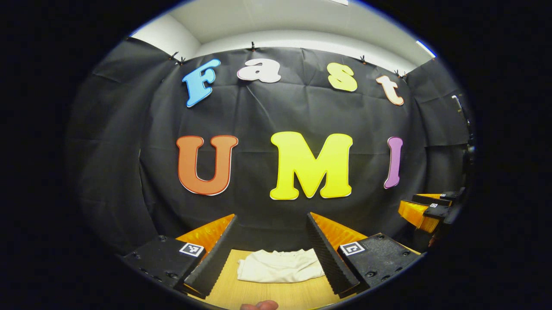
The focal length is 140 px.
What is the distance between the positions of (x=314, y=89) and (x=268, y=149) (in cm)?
39.4

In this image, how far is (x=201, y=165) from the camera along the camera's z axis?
520 millimetres

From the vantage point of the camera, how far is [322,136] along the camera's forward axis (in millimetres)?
515

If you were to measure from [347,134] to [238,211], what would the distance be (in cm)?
57.1

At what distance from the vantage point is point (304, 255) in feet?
1.478

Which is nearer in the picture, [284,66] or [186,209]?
[186,209]

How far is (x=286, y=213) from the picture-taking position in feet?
1.602

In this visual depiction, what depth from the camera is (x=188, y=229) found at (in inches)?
19.10

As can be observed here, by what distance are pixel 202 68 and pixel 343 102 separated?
0.804 meters

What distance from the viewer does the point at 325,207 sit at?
19.21 inches

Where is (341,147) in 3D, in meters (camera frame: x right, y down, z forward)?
(0.265, -0.049, 0.506)

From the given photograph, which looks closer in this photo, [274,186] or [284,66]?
[274,186]

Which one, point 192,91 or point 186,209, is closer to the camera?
point 186,209

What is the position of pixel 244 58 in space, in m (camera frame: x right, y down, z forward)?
(-0.174, -0.643, 0.572)

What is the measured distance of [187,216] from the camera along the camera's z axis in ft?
1.583

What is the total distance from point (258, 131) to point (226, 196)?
1.043 ft

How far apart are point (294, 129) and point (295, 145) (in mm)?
73

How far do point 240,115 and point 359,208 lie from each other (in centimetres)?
70.6

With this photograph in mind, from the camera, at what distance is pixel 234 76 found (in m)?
0.558

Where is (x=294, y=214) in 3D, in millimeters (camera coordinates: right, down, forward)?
(76, 247, 487)

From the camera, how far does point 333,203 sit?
48.9 cm
